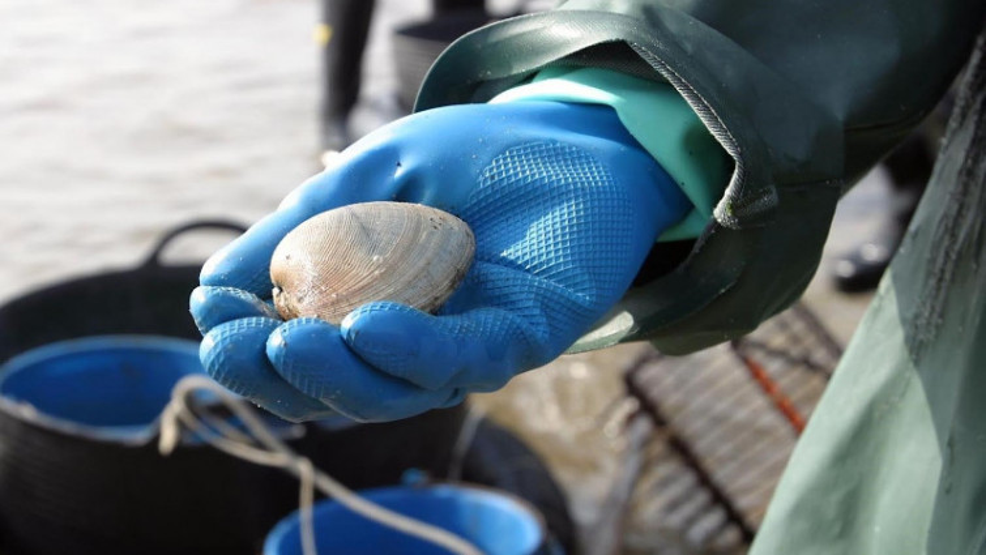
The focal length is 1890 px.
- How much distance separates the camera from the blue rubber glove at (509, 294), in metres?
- Approx. 0.656 m
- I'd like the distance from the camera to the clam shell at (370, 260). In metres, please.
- Approx. 0.700 m
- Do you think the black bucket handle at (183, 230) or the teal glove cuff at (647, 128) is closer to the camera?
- The teal glove cuff
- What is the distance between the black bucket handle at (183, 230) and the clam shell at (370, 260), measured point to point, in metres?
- Approx. 0.941 m
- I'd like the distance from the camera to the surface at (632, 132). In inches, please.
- Approx. 27.4 in
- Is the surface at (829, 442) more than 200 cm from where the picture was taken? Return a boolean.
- False
